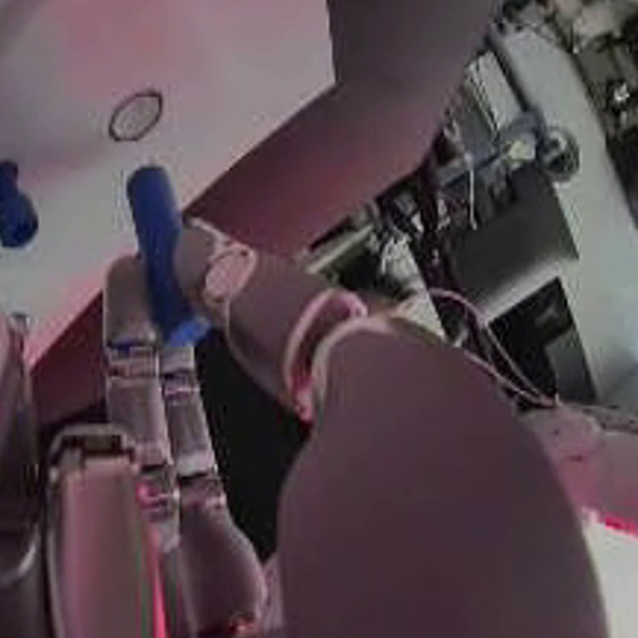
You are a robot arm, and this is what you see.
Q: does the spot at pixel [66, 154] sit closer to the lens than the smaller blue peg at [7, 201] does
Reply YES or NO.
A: NO
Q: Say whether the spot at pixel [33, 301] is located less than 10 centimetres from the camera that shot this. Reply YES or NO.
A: NO
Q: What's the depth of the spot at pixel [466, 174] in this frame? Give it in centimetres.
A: 135.6 centimetres
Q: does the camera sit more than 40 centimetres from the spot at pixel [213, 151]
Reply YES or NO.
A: NO
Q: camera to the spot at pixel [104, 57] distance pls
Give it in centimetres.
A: 9.9 centimetres
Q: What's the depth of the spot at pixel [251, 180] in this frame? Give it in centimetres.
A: 27.5 centimetres
